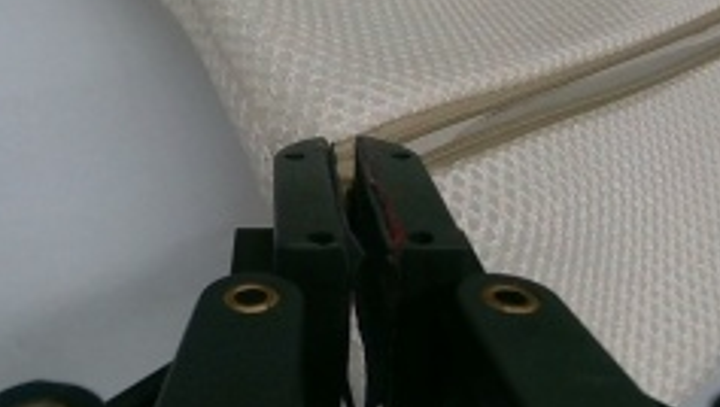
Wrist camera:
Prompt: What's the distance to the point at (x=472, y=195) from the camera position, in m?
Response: 0.168 meters.

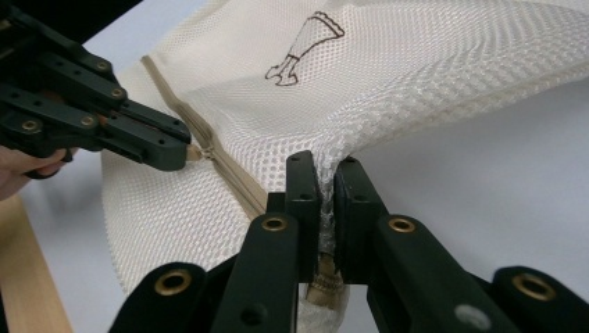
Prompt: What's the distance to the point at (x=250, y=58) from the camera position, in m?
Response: 0.298 meters.

